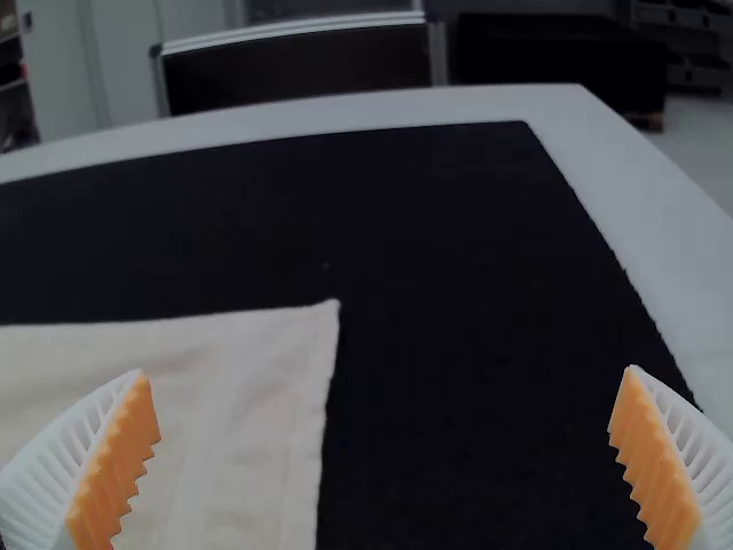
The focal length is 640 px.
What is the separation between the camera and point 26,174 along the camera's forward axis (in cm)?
92.6

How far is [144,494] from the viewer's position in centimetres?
32.9

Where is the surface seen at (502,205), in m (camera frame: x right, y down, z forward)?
(0.125, -0.080, 0.609)

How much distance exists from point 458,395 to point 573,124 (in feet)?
1.940

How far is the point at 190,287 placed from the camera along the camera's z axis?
0.525 m

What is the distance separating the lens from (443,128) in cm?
83.0

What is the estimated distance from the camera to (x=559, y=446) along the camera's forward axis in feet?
1.116

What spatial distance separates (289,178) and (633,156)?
1.404ft

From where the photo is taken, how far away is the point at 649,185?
0.648 m

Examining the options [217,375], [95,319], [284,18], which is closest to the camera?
[217,375]

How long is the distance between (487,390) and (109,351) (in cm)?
28.5

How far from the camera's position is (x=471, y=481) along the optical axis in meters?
0.327

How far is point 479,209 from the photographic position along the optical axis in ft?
1.984

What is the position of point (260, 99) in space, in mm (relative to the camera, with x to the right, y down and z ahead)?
(-308, -505, 1619)

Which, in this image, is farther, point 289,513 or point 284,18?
point 284,18

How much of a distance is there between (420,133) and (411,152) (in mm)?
76

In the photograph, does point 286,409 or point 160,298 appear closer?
point 286,409

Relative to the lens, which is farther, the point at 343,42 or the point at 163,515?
the point at 343,42

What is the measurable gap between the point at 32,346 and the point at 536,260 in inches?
17.18

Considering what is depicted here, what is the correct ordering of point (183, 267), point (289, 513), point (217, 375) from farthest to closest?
1. point (183, 267)
2. point (217, 375)
3. point (289, 513)

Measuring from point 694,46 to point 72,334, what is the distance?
4141 millimetres

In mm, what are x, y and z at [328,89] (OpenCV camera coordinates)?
(-124, -518, 1597)

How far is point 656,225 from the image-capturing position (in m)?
0.565
